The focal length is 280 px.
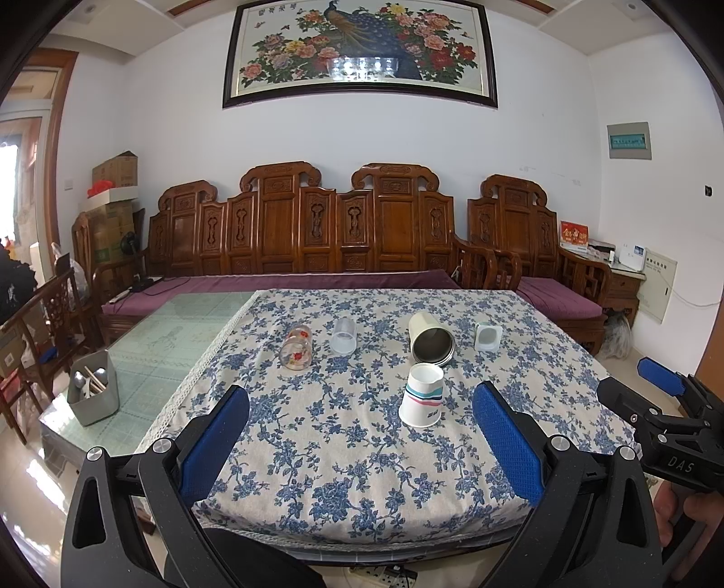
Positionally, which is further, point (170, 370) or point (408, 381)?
point (170, 370)

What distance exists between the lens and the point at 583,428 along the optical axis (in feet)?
1.144

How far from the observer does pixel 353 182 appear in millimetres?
1548

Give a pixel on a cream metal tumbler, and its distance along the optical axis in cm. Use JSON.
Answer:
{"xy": [430, 339], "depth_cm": 57.6}

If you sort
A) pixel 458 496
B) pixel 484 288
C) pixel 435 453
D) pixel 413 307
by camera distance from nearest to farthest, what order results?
pixel 458 496
pixel 435 453
pixel 413 307
pixel 484 288

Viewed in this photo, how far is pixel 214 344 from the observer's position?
63.5 centimetres

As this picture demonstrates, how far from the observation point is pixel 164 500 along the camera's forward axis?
1.75 inches

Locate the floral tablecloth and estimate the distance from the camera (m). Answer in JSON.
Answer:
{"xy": [362, 475], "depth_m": 0.328}

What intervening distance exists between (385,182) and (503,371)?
53.31 inches

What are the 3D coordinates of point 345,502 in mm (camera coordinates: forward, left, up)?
(287, 20, -244)

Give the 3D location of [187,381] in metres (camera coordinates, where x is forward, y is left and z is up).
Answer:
(0.491, 0.369, -0.156)

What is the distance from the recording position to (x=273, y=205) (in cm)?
157.5

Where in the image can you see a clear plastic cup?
(343,336)

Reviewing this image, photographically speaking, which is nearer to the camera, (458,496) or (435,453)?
(458,496)

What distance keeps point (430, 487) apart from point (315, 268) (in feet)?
4.763

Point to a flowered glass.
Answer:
(297, 348)

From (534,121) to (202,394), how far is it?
232.5 centimetres

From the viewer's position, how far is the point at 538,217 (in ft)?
5.078

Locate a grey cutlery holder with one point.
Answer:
[93, 391]

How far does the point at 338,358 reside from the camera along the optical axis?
0.599m

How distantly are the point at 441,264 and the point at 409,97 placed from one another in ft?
3.665

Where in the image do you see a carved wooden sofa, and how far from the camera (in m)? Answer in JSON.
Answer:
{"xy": [317, 235], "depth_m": 1.607}

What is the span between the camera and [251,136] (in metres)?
1.460
